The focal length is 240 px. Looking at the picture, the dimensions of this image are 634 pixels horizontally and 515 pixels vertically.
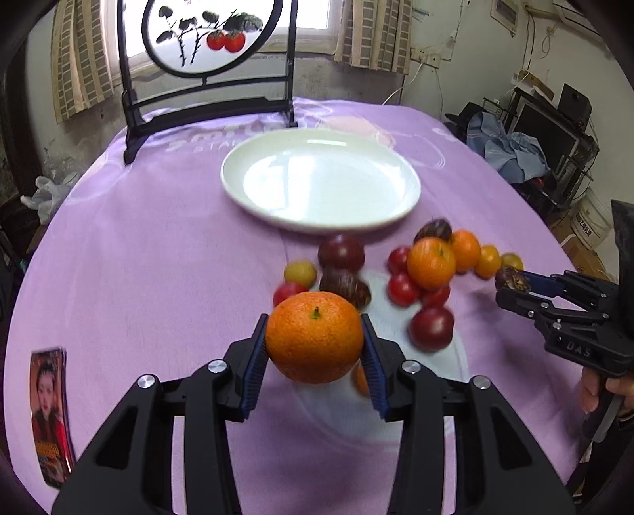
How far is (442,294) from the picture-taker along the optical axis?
0.638 feet

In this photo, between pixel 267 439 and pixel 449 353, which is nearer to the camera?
pixel 267 439

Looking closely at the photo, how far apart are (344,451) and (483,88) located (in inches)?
67.88

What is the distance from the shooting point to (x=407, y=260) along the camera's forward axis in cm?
19.7

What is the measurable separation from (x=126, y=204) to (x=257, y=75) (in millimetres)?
910

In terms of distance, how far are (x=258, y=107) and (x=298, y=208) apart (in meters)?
0.309

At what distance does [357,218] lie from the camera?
26.5cm

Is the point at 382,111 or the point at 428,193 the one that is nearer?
the point at 428,193

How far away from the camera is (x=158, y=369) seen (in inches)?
5.97

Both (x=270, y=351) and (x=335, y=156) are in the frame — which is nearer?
(x=270, y=351)

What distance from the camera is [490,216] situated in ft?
1.012

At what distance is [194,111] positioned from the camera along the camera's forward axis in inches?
15.32

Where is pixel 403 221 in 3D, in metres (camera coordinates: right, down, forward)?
(0.111, -0.049, 0.282)

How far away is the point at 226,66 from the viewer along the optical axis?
0.321m

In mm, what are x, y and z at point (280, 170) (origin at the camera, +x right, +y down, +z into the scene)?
(-46, -125, 322)

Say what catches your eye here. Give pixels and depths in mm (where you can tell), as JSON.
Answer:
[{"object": "round table", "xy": [138, 258], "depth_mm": 215}, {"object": "walls", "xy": [455, 35]}, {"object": "dark-framed table screen", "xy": [206, 59]}, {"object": "black shelf", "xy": [538, 103]}]

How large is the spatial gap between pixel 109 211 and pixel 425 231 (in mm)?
416

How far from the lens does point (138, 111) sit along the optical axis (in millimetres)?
348
